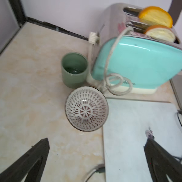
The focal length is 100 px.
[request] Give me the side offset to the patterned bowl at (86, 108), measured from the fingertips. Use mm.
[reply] 26 left
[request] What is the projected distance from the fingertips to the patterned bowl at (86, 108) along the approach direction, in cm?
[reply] 18.0
